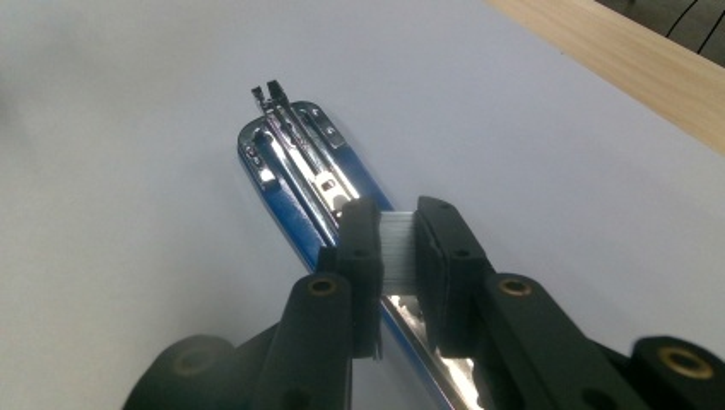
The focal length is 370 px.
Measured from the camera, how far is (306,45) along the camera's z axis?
0.911 ft

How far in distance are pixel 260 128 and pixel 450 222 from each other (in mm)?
151

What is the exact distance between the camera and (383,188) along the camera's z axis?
8.24 inches

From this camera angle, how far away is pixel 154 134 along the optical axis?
0.241 metres

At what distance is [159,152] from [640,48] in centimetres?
35.8

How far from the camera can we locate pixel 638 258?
0.587 ft

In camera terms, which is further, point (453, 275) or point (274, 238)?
point (274, 238)

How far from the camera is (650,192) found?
0.197 meters

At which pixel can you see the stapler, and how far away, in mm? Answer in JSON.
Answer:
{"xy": [272, 193], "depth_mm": 197}

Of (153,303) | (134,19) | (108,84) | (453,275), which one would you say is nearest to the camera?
(453,275)

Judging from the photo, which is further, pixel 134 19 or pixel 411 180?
pixel 134 19

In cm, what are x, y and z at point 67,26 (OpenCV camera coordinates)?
(-24.8, -15.0, 31.0)

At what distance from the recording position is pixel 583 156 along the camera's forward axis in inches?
8.33

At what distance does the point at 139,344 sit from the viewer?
0.568ft

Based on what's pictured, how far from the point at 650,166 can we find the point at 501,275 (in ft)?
0.625

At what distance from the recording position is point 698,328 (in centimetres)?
16.1

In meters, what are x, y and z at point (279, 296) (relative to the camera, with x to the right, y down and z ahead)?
(-0.040, 0.045, 0.180)

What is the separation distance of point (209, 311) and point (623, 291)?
19.6 cm
